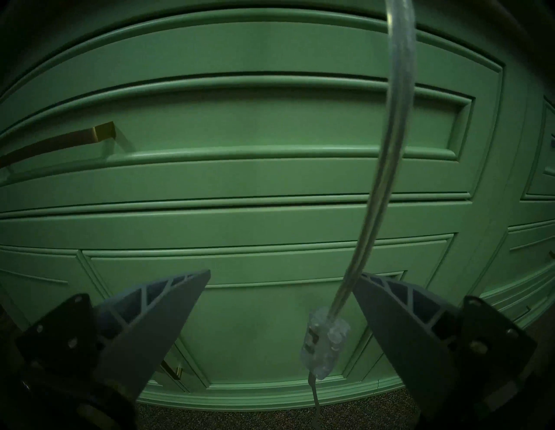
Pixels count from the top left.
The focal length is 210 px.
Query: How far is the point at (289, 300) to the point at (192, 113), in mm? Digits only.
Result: 217
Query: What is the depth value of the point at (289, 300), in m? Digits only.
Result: 0.25
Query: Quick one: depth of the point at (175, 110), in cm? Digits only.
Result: 13
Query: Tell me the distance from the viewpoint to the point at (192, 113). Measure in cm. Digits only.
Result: 13
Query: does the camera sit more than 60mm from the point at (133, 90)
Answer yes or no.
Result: Yes.
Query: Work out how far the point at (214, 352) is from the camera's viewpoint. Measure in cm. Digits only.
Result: 32
